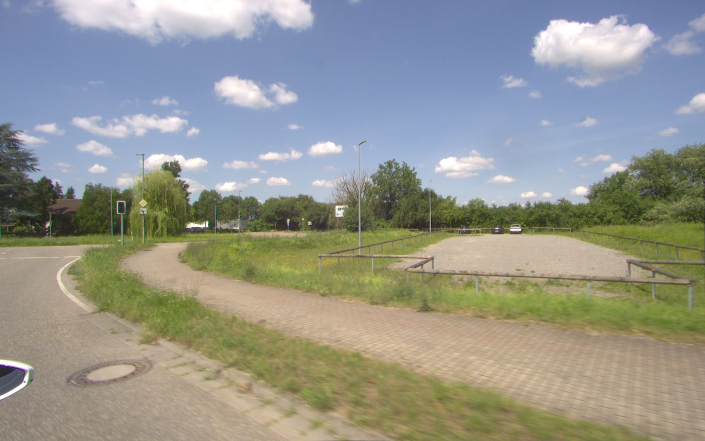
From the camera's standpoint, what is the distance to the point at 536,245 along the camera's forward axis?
3477 cm

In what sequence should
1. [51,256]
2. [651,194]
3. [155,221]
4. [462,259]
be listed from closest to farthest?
[51,256] → [462,259] → [155,221] → [651,194]

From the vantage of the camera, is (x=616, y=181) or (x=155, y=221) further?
(x=616, y=181)

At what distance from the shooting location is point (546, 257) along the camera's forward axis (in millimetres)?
24077

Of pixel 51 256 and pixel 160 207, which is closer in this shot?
pixel 51 256

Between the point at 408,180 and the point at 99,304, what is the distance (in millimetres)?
71646

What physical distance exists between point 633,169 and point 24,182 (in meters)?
101

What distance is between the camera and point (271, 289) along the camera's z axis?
9604 millimetres

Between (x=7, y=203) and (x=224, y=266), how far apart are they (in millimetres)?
60405

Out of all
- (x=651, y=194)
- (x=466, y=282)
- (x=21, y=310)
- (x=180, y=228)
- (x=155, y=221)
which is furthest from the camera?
(x=651, y=194)

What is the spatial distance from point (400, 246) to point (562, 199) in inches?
1660

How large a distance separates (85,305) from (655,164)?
77.1 metres

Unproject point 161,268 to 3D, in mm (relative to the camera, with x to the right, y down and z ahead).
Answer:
(-7287, 1522, 13699)

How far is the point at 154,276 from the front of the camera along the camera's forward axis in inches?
462

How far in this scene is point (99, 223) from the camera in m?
61.8

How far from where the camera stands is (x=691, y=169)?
2222 inches

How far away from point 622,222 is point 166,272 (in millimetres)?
67081

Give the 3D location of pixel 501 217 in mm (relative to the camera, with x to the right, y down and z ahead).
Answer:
(26950, -1754, 65325)

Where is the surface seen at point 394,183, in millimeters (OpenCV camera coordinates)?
(8603, -8824, 75212)

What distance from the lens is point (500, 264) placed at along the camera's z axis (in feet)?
68.8

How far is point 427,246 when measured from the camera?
1472 inches

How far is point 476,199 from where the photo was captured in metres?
69.8

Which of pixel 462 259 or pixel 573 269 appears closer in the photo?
pixel 573 269
